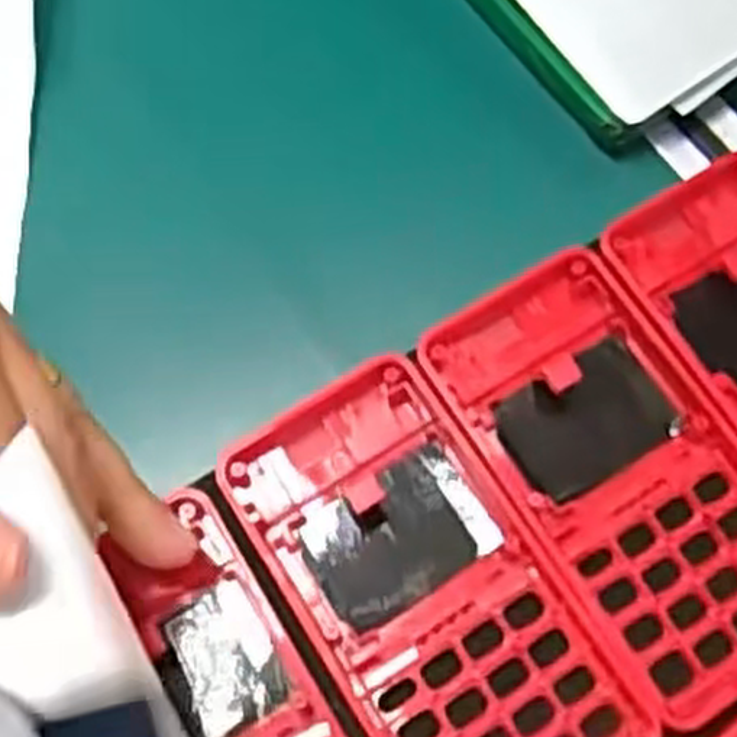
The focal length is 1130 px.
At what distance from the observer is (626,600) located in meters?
0.30

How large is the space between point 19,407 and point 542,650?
0.14 meters

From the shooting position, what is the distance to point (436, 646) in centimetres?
29.9

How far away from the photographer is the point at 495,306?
326mm

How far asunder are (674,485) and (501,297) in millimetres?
71

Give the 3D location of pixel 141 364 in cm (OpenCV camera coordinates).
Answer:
(-11.9, -0.3, 60.3)

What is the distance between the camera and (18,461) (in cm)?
24.0

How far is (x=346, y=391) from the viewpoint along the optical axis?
31.6 centimetres

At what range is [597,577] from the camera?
0.30 metres

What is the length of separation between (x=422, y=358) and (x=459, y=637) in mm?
75

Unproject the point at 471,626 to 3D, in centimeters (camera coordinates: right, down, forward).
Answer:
(2.7, 6.7, 30.1)

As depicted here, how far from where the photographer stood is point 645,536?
12.16 inches

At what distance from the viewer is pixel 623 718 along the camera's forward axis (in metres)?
0.29

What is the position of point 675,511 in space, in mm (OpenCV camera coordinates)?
(85, 39, 311)

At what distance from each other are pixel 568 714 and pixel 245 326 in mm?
346

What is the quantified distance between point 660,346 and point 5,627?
0.608ft

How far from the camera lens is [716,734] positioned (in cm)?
28.2

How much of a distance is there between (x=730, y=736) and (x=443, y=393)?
113 mm
